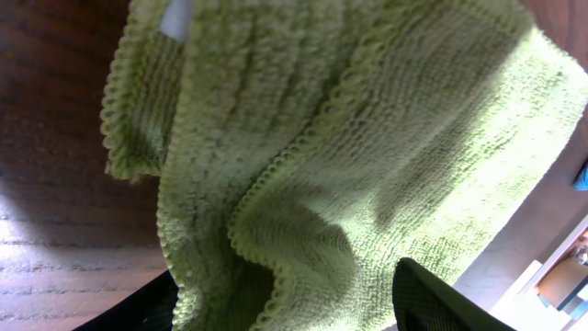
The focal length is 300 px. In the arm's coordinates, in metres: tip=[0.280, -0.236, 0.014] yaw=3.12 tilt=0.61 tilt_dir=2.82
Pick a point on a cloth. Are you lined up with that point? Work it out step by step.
Cloth: at (368, 138)
Spot straight below the gripper: (293, 271)
Gap right in the image ≈ 0.028 m
Gap up in the image ≈ 0.039 m
Image right, in the arm's axes = (cos(yaw), sin(yaw)) = (cos(3.12), sin(3.12)) = (-1.000, 0.022)
Image up, in the arm's axes = (-sin(yaw), cos(yaw)) = (-0.022, -1.000)
Move = gap right · image right + gap up · image up = 0.028 · (-1.000, 0.022) + 0.039 · (-0.022, -1.000) = (-0.029, -0.038) m
New position = tip + move = (0.280, -0.236) + (-0.029, -0.038) = (0.251, -0.274) m
Distance to move = √((-0.029)² + (-0.038)²) = 0.048 m
Lined up (within 0.02 m)? 0.048 ≥ 0.02, so no
